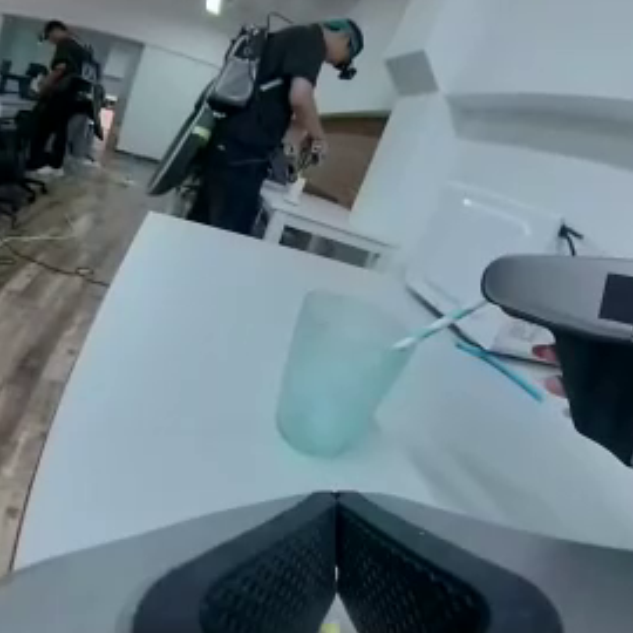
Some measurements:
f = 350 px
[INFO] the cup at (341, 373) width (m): 0.06
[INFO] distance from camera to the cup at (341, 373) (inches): 8
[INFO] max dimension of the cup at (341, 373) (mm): 110
